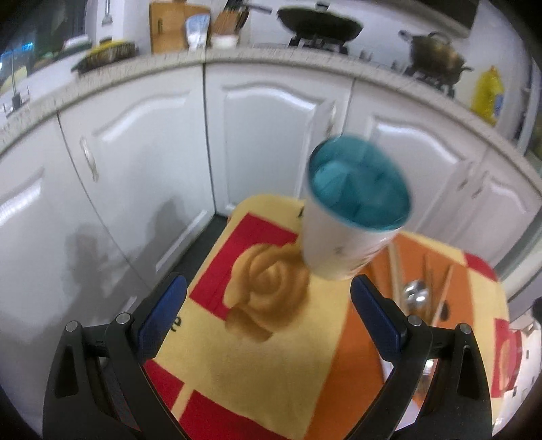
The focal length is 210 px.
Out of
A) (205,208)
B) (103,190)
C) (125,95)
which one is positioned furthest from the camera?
(205,208)

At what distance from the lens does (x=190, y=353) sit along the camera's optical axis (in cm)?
17.6

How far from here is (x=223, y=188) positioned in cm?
84.0

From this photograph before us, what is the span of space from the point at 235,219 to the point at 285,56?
425 mm

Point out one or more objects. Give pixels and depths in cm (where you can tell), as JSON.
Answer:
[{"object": "holder", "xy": [352, 213]}, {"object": "spoon", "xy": [417, 293], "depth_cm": 21.9}]

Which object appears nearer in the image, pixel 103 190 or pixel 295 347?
pixel 295 347

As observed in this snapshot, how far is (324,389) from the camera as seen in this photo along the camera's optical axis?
15.6cm

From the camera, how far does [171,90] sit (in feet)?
1.44

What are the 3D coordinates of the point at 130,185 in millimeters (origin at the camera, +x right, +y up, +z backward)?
(-353, 93, -448)

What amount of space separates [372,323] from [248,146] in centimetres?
65.6

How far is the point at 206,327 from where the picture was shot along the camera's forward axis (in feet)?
0.66

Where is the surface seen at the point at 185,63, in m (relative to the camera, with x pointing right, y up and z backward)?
(-0.225, 0.429, -0.412)

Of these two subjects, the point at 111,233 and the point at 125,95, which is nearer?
the point at 125,95

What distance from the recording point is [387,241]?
178 mm

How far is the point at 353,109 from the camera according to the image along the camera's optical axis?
0.45 meters

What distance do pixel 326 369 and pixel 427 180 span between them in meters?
0.58

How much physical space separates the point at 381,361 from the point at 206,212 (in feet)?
2.74

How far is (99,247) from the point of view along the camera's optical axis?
15.55 inches
